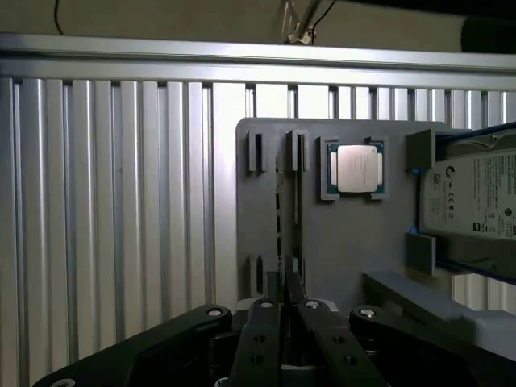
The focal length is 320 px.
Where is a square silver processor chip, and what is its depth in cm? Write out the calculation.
Location: (357, 160)
Edges: (357, 145), (357, 192)
Apparent span = 192 - 145 = 47 px
True span ≈ 4.2 cm
Distance from the camera = focal length · true span / apparent span = 320 · 4.2 / 47 = 28.6 cm
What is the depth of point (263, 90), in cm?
29.5
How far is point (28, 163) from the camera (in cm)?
27.2
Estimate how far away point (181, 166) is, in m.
0.287
